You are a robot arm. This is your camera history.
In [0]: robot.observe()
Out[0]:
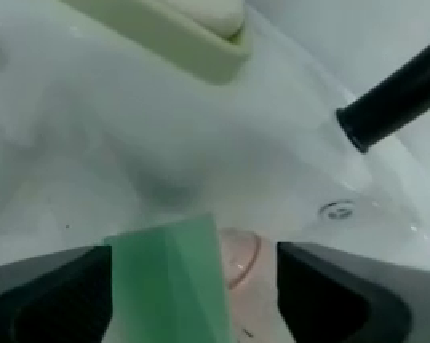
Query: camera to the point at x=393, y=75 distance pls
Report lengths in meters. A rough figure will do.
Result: 0.16 m
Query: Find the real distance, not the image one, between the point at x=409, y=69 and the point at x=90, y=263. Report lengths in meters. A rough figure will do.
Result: 0.23 m
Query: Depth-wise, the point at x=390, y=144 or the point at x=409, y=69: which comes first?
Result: the point at x=409, y=69
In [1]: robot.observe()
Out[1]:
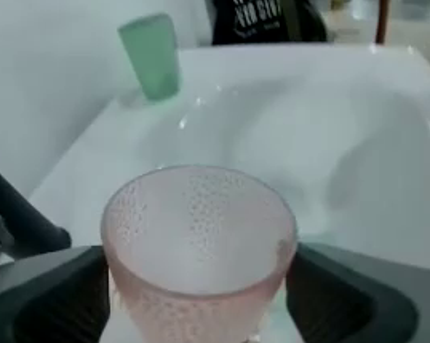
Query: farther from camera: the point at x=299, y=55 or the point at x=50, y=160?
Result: the point at x=299, y=55
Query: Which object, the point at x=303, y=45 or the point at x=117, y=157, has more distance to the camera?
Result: the point at x=303, y=45
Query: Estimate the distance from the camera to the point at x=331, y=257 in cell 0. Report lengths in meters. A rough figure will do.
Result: 0.07 m
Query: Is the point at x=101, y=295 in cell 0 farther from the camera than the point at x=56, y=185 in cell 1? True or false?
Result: false
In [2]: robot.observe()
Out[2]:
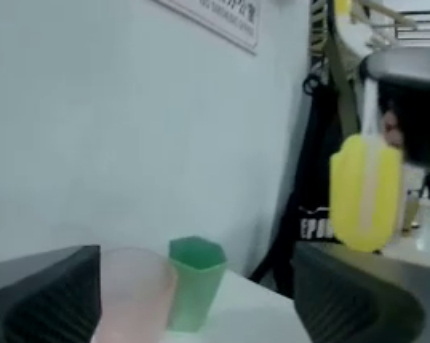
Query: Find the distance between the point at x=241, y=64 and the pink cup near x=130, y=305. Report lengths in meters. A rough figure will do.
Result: 0.37 m
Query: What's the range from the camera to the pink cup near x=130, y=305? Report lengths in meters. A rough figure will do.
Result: 0.18 m
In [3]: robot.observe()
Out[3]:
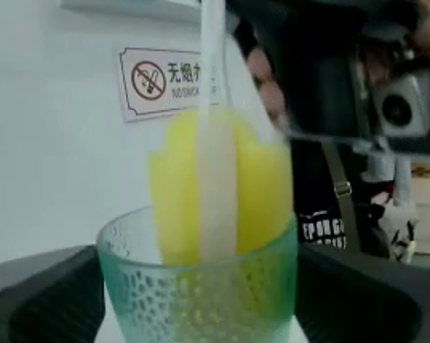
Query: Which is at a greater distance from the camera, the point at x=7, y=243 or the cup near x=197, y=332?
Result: the point at x=7, y=243
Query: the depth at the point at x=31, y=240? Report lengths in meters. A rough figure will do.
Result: 0.25 m
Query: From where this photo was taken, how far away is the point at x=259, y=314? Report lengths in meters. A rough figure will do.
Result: 0.06 m
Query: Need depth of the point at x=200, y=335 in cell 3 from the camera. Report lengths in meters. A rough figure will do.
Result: 0.06 m
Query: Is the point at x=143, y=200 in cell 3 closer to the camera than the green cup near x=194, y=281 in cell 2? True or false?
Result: false
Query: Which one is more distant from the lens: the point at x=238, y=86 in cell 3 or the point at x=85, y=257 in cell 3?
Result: the point at x=238, y=86 in cell 3
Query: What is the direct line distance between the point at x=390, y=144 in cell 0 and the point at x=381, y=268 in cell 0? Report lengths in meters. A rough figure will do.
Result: 0.26 m
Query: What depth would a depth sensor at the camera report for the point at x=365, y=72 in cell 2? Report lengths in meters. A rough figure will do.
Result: 0.18 m
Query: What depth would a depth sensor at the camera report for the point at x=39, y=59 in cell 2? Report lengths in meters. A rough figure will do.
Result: 0.16 m
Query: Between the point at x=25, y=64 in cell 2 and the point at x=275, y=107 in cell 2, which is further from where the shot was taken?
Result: the point at x=275, y=107 in cell 2
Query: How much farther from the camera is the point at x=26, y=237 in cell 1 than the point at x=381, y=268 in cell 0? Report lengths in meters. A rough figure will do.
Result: 0.08 m
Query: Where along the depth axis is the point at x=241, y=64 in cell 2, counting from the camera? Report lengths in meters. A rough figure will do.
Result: 0.38 m
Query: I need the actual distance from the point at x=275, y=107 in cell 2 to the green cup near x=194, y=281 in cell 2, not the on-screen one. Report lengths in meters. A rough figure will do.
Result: 0.37 m
